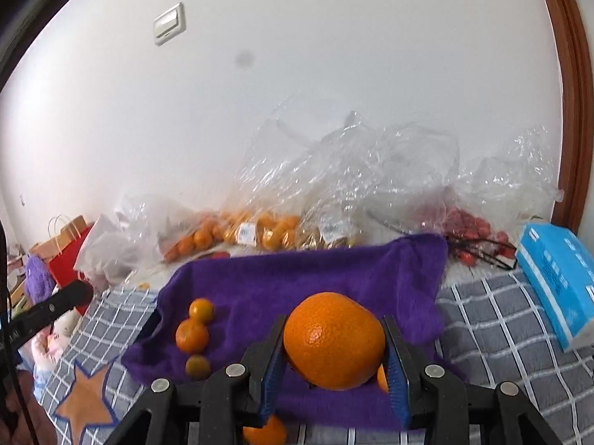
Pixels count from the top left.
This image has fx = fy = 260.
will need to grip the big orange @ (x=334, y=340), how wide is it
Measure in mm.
roughly 41mm
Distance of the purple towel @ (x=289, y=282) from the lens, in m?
That's 0.34m.
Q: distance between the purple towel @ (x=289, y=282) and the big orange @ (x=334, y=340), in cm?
Estimated: 26cm.
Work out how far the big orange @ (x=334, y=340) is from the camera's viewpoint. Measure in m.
About 0.09m.
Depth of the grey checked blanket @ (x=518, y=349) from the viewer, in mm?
Somewhere near 194mm.
